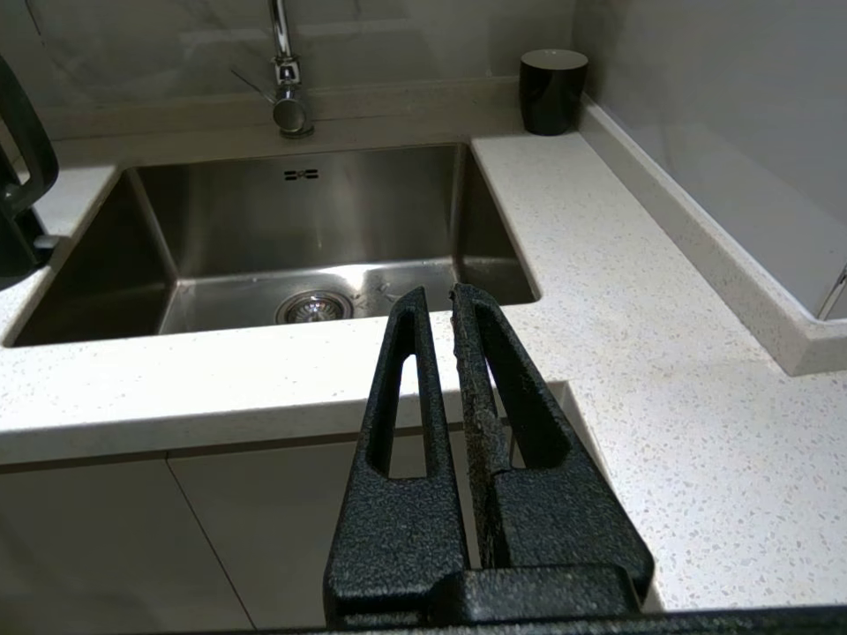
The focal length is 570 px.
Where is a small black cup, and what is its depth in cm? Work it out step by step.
Pixel: (551, 71)
Edge pixels: (551, 135), (554, 50)
Apparent size = sqrt((554 - 551)^2 + (135 - 50)^2) = 85 px
Actual size: about 10.6 cm
Distance from the camera = focal length * actual size / apparent size = 570 * 10.6 / 85 = 71.1 cm
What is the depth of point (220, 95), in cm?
80.2
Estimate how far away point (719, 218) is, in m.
0.510
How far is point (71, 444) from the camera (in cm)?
42.8
